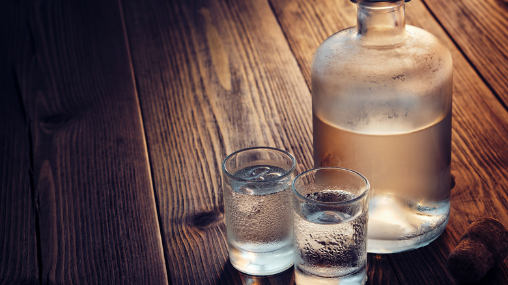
**How far should the jaws open to grab the shot glass at x=258, y=209? In centimeters, please. No need to be exact. Answer in a sentence.**
My estimate is 4 cm.

**Need depth of the glass rim at x=332, y=203 from the camera. In centimeters, please. No need to be exact. Answer in a sentence.**
It's roughly 57 cm from the lens.

**Tell me the distance from the camera to the glass base at x=262, y=260. In centimeters, please. No need to be exact. Tell me briefly.**
Looks like 63 cm.

**Say the depth of the shot glass at x=258, y=209. In centimeters, please. No need to be exact. Answer in a sentence.**
It's about 61 cm away.

**How much does the glass base at x=262, y=260 measure along its longest side? In centimeters, please. No need to be exact. Tell me briefly.**
close to 4 cm

**Longest dimension, the bottle shoulder vs the glass rim at x=332, y=203: which is greater? Answer in a sentence.**
The bottle shoulder is bigger.

**What is the longest dimension of the shot glass at x=258, y=209? In centimeters, please. No need to be exact. Answer in a sentence.**
That's around 8 cm.

